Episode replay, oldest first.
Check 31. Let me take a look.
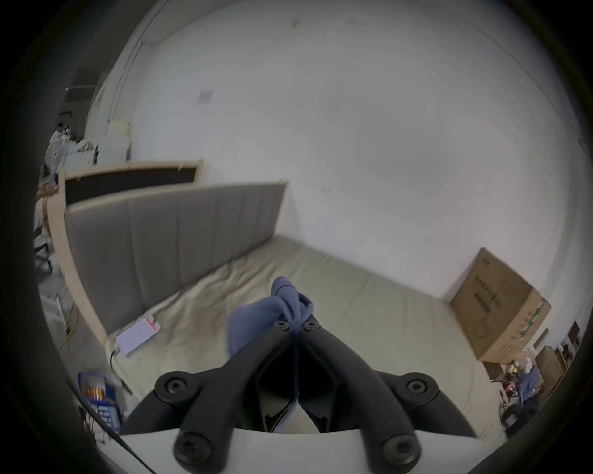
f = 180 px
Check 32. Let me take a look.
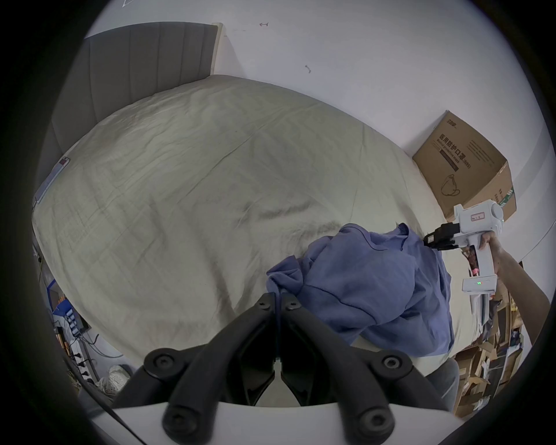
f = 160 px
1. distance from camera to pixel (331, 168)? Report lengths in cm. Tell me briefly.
Looks like 34.9 centimeters.
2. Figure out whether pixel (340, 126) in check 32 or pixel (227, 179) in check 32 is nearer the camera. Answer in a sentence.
Pixel (227, 179) in check 32 is closer to the camera.
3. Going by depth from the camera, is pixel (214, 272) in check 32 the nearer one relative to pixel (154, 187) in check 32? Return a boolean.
True
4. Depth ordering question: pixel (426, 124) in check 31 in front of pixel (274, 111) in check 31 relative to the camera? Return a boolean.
True
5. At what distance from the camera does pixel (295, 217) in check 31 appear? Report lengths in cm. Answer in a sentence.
The depth is 120.7 centimeters.
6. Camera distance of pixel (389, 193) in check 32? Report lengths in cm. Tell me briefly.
Depth: 38.7 centimeters.
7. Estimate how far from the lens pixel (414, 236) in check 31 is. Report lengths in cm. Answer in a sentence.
It's 97.1 centimeters away.
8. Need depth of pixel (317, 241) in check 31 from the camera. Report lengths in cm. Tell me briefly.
About 120.1 centimeters from the camera.
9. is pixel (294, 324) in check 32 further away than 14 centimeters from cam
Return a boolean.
False
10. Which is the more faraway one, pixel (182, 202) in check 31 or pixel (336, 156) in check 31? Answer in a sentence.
I'd go with pixel (336, 156) in check 31.
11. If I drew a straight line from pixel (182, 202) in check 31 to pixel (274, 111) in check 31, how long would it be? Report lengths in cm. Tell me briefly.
About 100.8 centimeters apart.
